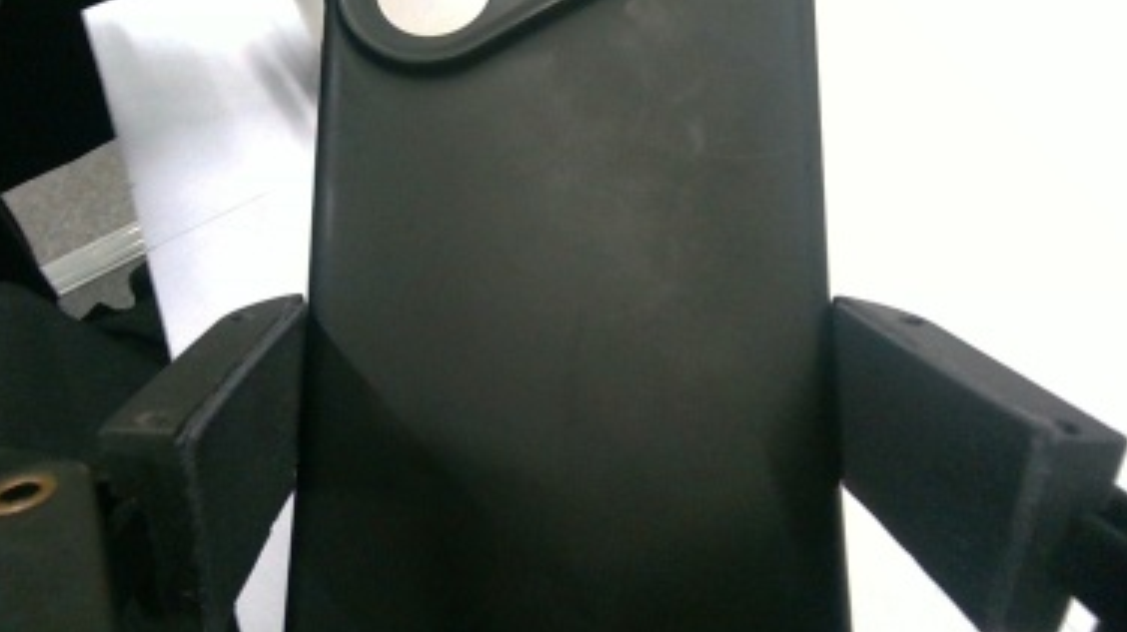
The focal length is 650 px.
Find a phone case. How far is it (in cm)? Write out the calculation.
Position in the image: (564, 318)
Opposite edges: (310, 302), (828, 302)
Size in the image = 828 - 310 = 518 px
Actual size ~ 6.6 cm
Distance = focal length * actual size / size in the image = 650 * 6.6 / 518 = 8.3 cm
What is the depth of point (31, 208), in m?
1.37
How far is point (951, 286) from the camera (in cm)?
22.9
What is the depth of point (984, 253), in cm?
23.5
